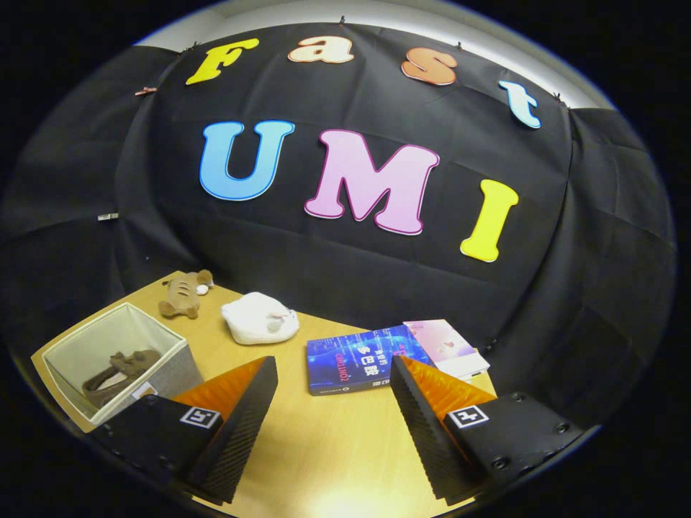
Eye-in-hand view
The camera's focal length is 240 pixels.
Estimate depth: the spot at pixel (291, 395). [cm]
approximately 39.4 cm
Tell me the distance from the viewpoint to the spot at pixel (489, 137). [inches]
approximately 23.5 in
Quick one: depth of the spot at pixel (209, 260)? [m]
approximately 0.807 m
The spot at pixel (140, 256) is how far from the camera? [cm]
approximately 78.2 cm
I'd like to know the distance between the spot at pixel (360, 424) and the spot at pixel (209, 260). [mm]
approximately 807 mm
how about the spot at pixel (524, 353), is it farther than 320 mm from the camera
yes
